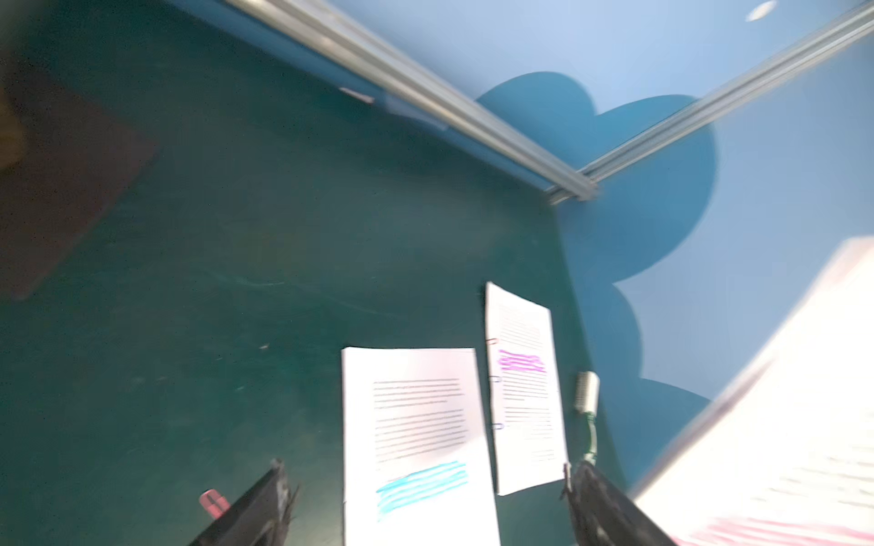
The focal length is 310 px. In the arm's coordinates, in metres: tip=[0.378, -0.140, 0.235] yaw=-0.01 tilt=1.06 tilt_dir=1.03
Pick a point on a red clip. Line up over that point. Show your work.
Red clip: at (214, 503)
Spot straight below the gripper: (250, 445)
Error right in the picture ≈ -0.018 m
Error up in the picture ≈ -0.036 m
Picture right, in the arm's axes = (cos(yaw), sin(yaw)) = (cos(-0.01), sin(-0.01)) = (1.000, -0.010)
Picture up, in the arm's axes = (-sin(yaw), cos(yaw)) = (0.010, 1.000)
Move = error right × picture right + error up × picture up = -0.018 × (1.000, -0.010) + (-0.036) × (0.010, 1.000) = (-0.018, -0.036) m
New position = tip + move = (0.378, -0.140) + (-0.018, -0.036) = (0.360, -0.176) m
Distance to move = √((-0.018)² + (-0.036)²) = 0.040 m
Already lined up (within 0.02 m)? 0.040 ≥ 0.02, so no
